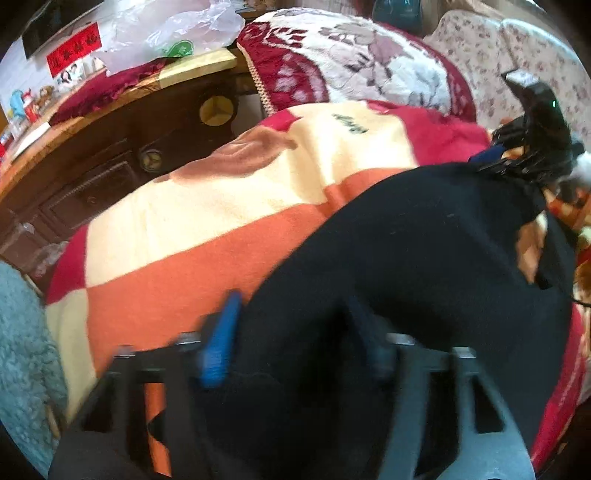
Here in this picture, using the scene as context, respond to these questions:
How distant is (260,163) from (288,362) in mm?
149

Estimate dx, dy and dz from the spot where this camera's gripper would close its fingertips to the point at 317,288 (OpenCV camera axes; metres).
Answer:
(0.011, -0.013, -0.028)

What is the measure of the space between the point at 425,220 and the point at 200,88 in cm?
48.6

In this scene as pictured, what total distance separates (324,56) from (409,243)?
1.028ft

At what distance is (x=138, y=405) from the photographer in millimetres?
48

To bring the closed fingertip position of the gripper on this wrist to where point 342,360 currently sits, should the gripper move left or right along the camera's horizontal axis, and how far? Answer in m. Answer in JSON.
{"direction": "right", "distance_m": 0.023}

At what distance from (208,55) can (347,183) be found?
1.580 feet

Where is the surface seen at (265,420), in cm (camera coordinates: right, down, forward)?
(-1.3, 8.2, 8.0)

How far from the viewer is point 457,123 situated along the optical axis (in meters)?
0.24

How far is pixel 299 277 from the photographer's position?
10.6cm

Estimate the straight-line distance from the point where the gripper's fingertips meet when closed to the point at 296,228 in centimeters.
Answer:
4.6

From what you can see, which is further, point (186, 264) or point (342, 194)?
point (342, 194)

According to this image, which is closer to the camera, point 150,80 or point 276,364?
point 276,364

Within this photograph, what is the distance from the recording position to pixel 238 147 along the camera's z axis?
0.639ft

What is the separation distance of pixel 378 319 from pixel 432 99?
0.44 metres

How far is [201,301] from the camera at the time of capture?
122 millimetres

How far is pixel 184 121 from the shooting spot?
1.404 ft

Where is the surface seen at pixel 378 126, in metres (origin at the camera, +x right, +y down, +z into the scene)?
(0.085, -0.114, 0.194)

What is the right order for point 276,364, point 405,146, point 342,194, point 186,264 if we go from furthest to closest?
point 405,146, point 342,194, point 186,264, point 276,364

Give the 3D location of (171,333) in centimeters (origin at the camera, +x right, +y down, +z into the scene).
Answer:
(-7.0, 5.3, 11.1)

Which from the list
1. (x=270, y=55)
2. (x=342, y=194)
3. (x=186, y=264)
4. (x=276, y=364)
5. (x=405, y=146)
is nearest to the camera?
(x=276, y=364)

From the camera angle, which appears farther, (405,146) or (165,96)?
(165,96)

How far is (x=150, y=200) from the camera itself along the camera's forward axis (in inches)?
6.09

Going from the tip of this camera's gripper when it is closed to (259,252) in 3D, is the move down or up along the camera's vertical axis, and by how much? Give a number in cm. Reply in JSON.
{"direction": "up", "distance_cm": 2.8}

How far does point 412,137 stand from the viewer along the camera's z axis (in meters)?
0.20

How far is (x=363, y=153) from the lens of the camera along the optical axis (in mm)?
167
